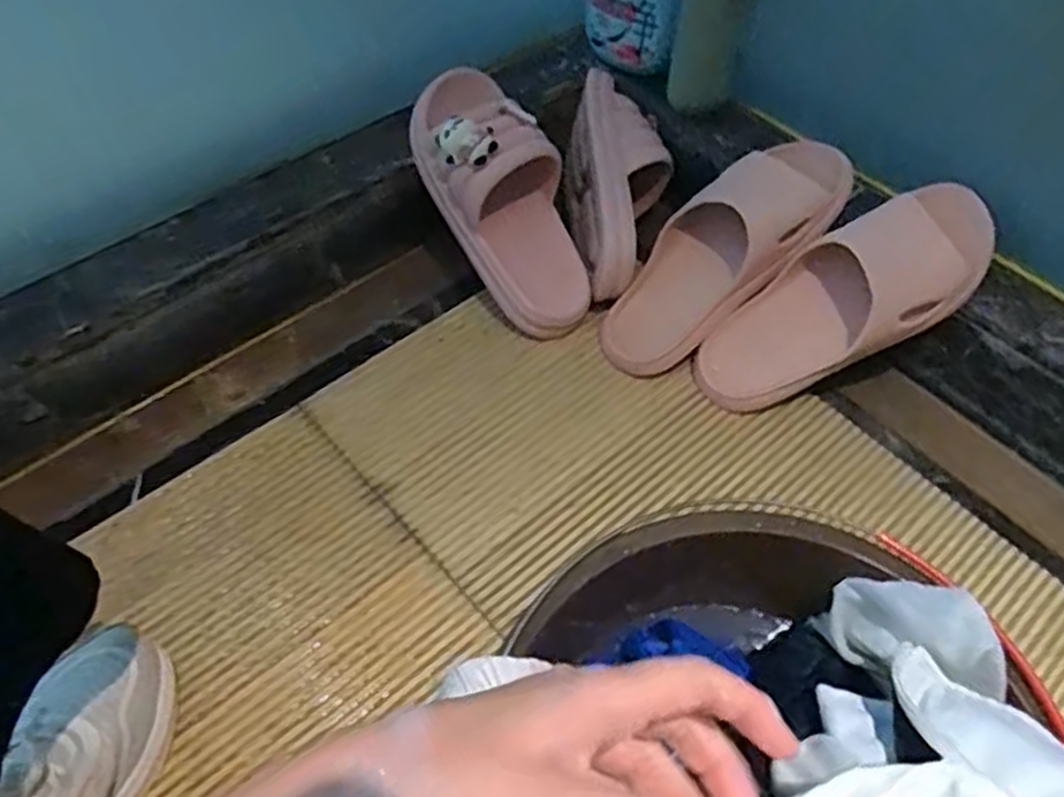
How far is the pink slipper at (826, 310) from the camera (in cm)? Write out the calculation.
Edges: (695, 381), (992, 217)
True size across the line of sight ≈ 27.9 cm
Size in pixels = √((992 - 695)² + (381 - 217)²) = 339 px
Focal length ≈ 820 px
Distance from the camera = focal length · true size / size in pixels = 820 · 27.9 / 339 = 67.5 cm
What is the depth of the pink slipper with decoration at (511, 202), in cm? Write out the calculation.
Edges: (435, 77), (580, 320)
True size across the line of sight ≈ 24.8 cm
Size in pixels = √((580 - 435)² + (320 - 77)²) = 283 px
Distance from the camera = focal length · true size / size in pixels = 820 · 24.8 / 283 = 71.9 cm
